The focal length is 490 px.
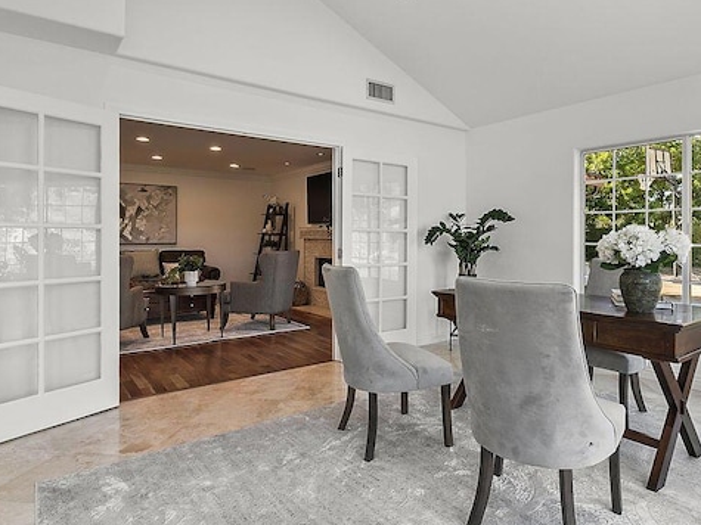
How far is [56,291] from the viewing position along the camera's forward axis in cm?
317

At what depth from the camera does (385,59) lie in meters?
4.76

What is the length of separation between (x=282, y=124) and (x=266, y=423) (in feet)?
8.09

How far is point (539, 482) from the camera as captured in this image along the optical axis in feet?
7.35

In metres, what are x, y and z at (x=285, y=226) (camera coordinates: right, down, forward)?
(-1.25, -0.70, 9.75)

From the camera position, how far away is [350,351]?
8.75 ft

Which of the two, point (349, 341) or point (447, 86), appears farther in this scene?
point (447, 86)

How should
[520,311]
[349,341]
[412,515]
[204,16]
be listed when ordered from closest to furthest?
[520,311], [412,515], [349,341], [204,16]

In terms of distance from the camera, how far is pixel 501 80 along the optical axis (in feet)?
14.7

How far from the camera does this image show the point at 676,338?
6.61 feet

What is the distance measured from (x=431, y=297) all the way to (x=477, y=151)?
1698mm

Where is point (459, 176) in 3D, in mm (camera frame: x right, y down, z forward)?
(1248, -977, 5536)

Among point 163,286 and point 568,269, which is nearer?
point 568,269

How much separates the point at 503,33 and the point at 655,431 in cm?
312

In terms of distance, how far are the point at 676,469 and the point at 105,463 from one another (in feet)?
9.47

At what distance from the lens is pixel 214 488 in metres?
2.29

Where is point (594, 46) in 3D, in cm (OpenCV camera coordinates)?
(187, -165, 369)

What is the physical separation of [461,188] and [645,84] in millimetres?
2114

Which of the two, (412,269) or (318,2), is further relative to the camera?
(412,269)

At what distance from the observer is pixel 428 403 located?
3401mm

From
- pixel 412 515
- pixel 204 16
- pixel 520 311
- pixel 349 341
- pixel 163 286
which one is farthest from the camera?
pixel 163 286

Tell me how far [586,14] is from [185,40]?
287 cm

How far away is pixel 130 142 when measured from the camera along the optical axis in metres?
7.12
